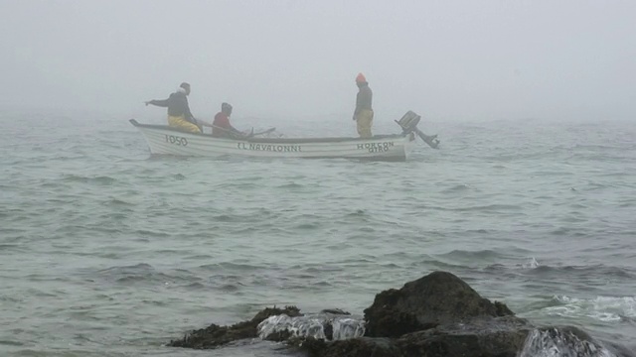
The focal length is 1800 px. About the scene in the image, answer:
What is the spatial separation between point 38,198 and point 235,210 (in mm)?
3394

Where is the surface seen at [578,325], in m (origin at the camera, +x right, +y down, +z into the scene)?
(2.11, 1.20, 14.57)

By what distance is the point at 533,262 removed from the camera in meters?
20.3

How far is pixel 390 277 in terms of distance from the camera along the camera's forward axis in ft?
62.1

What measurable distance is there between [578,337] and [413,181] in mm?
25327

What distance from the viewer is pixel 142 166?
40725 mm

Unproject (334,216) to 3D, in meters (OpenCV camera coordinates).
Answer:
(0.25, 0.58, 27.39)

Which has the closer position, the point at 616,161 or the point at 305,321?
the point at 305,321

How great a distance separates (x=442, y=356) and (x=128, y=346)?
11.1 feet

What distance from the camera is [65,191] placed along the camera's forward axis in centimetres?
3126

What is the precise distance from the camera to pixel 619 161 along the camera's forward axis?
4523cm

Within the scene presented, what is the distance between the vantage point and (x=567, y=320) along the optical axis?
1499cm

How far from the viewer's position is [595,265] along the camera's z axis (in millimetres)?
20037

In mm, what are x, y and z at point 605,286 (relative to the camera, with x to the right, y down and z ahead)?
(2849, 1068, 17812)

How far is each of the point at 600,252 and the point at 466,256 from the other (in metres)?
1.66

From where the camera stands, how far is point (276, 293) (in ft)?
56.6

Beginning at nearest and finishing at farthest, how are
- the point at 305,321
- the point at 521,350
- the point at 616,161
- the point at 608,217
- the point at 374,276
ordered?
1. the point at 521,350
2. the point at 305,321
3. the point at 374,276
4. the point at 608,217
5. the point at 616,161

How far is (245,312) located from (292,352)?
375cm

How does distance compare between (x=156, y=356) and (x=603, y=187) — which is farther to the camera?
(x=603, y=187)

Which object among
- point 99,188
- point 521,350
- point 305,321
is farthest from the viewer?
point 99,188

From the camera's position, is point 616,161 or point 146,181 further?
point 616,161

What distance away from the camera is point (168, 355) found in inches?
485

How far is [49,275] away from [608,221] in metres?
10.8
